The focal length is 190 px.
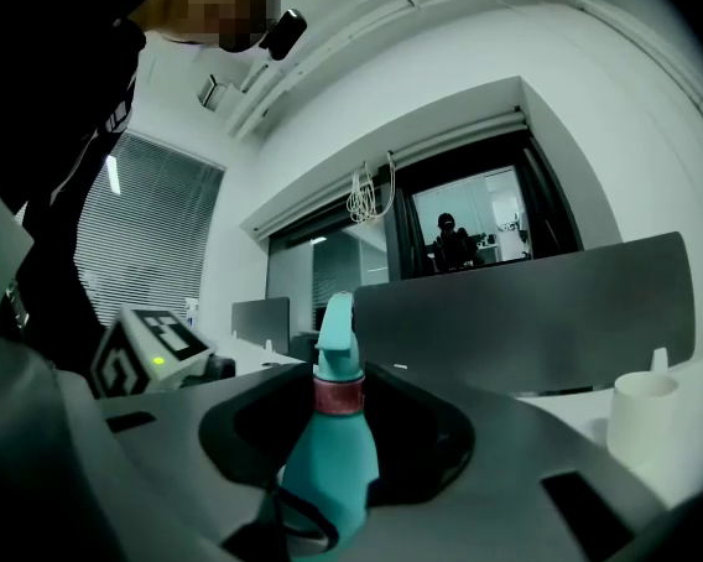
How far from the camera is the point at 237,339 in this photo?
103.9 cm

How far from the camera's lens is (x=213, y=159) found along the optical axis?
51.86 inches

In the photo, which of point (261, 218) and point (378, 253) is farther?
point (261, 218)

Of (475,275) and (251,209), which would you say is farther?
(251,209)

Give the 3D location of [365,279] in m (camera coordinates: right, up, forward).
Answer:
(0.095, 0.012, 1.240)

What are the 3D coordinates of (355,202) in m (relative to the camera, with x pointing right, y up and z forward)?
(0.026, 0.416, 0.941)

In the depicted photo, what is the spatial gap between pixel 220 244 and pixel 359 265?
4.052 ft

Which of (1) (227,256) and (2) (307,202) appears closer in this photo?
(2) (307,202)

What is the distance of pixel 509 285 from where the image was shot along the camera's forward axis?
290 mm

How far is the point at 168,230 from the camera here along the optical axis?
1.069 m

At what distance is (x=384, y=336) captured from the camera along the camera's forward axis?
0.444m

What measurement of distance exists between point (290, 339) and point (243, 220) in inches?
52.40

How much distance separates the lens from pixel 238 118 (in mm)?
1264

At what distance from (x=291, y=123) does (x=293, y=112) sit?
0.212m

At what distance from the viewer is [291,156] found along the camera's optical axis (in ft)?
3.828

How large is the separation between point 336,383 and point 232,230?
6.100 feet

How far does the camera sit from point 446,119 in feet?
2.099

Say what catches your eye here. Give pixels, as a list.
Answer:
- bottle (327,467)
